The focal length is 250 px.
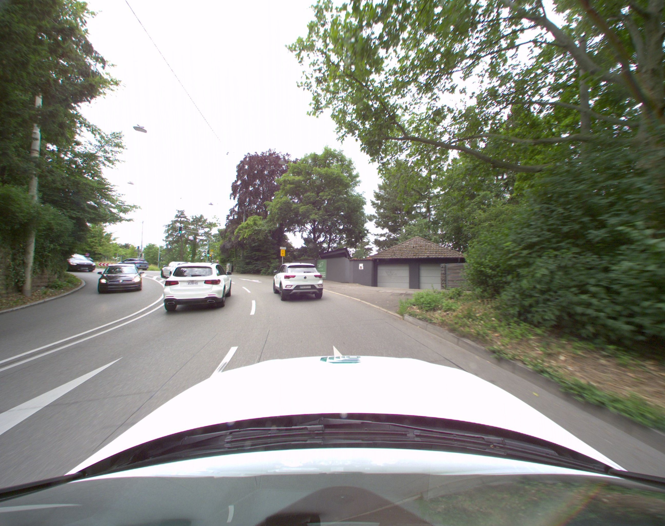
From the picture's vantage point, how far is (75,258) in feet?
53.4

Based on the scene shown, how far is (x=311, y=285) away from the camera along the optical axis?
380 inches

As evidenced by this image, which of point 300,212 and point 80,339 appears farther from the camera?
point 300,212

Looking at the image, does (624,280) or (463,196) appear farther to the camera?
(463,196)

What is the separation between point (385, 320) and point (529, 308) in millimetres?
3065

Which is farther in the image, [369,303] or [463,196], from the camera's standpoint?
[463,196]

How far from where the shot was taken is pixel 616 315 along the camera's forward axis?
305cm

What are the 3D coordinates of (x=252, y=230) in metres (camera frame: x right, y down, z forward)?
(-9.30, -3.34, 27.34)

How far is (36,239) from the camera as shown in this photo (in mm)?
10840

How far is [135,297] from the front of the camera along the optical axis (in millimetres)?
11760

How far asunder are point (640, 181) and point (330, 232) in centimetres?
2727

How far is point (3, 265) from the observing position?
9504mm

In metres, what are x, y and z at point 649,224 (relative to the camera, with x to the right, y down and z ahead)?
(4.52, -0.54, 3.60)

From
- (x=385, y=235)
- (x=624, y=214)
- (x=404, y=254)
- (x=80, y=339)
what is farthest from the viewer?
(x=385, y=235)

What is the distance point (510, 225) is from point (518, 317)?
5.42ft

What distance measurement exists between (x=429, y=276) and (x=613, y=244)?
15.4 m

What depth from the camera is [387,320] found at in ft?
21.2

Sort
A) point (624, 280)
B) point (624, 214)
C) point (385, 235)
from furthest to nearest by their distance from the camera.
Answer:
point (385, 235) > point (624, 214) > point (624, 280)

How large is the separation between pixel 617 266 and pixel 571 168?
5.48 ft

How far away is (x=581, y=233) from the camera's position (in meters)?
3.68

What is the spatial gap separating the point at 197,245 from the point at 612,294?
236 feet

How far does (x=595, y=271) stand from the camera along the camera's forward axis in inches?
133

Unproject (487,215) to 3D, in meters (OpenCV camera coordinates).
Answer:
(10.51, -3.17, 17.42)
